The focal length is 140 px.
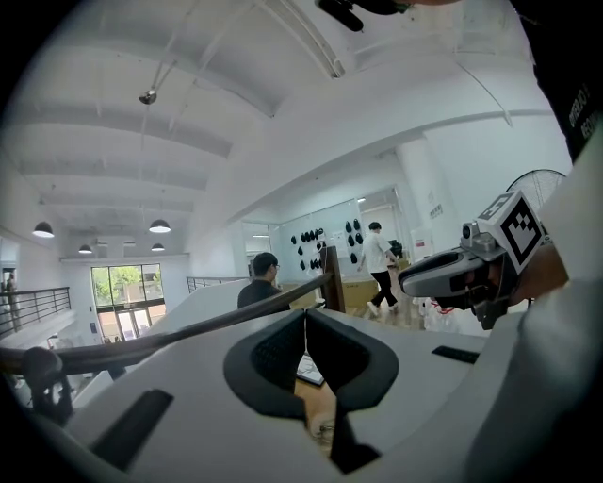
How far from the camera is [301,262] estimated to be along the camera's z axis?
394.7cm

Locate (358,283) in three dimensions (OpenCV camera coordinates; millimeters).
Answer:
(1094, 846, 2634)

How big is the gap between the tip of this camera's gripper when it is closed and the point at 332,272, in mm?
1357

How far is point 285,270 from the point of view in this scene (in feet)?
13.839

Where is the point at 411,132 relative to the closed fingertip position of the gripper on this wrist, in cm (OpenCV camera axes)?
(97.4, -103.4, 80.6)

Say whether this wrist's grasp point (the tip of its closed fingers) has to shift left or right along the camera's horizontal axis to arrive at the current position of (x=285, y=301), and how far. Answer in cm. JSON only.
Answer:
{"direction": "left", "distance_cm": 11.3}

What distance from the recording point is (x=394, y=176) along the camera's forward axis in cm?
259.7

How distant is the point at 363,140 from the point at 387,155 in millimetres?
2229

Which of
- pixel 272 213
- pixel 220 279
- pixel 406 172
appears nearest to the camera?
pixel 406 172

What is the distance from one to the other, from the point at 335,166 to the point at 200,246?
4.726 metres

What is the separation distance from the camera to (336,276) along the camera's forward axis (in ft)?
4.664

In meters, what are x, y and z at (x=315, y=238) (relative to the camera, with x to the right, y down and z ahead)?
(0.318, -0.061, 3.669)

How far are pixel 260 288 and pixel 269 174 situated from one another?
1530mm

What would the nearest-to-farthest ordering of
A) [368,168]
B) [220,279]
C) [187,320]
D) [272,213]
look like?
[187,320]
[368,168]
[220,279]
[272,213]

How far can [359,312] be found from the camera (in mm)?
2378

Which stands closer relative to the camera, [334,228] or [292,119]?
[292,119]

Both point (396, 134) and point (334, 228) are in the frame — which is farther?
point (334, 228)

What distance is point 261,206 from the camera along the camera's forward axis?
2275mm

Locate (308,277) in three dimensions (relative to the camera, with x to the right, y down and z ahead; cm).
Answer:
(15.4, 101.3, 378.3)

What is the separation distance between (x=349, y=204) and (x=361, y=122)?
2161 mm

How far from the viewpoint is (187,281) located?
4857 millimetres

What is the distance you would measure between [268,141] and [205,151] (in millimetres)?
1513

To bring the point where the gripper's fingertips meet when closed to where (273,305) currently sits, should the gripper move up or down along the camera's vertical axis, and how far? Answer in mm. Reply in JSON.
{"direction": "down", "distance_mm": 298}

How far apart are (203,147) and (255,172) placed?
1.491 m

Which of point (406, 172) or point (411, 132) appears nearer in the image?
point (411, 132)

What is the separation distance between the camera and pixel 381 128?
3.382 ft

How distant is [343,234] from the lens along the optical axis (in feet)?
10.728
